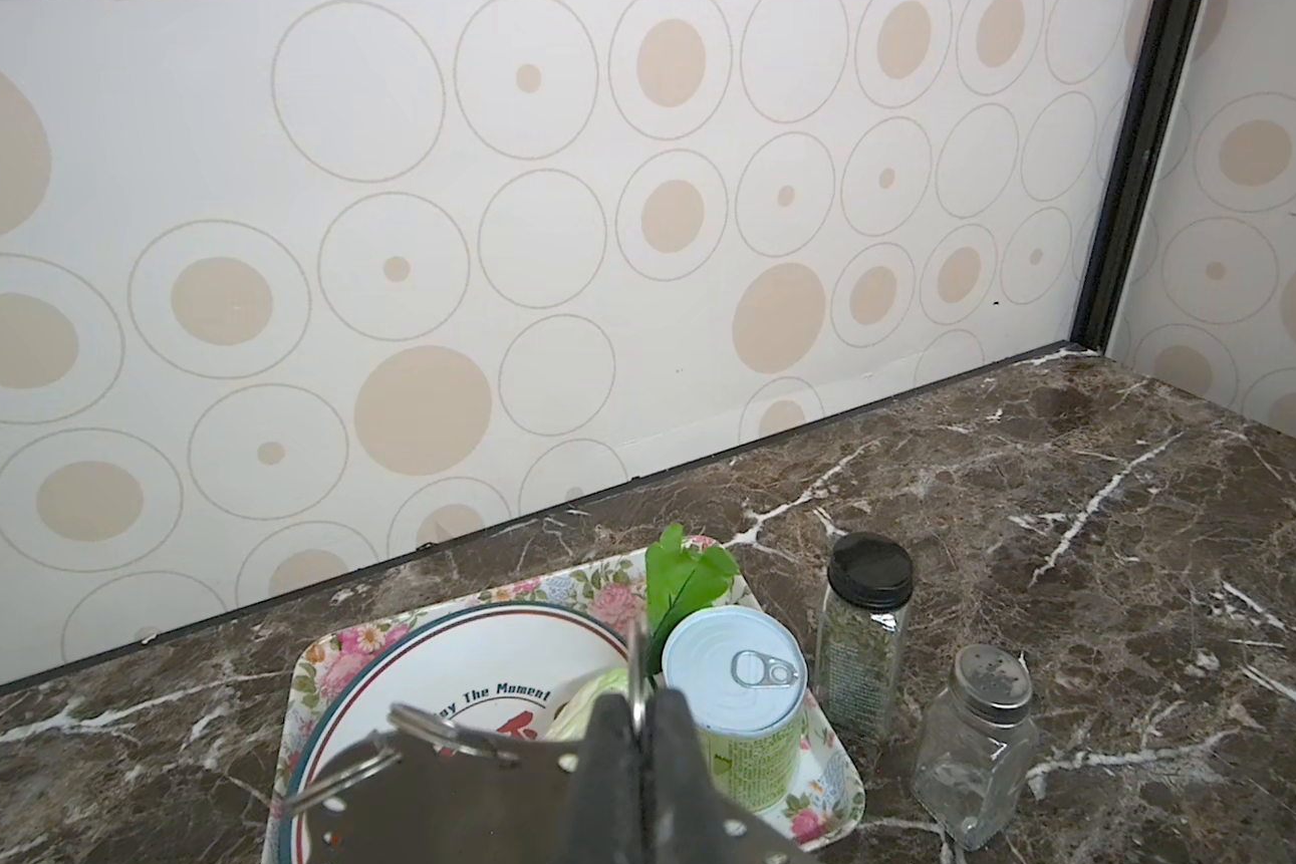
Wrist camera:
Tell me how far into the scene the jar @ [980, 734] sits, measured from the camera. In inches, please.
12.1
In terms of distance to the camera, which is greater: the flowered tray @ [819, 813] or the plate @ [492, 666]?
plate
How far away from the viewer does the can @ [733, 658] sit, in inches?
14.1
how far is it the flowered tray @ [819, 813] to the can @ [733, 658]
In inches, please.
3.3
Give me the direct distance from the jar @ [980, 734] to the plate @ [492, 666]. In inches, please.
10.8
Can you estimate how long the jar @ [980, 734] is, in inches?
3.6
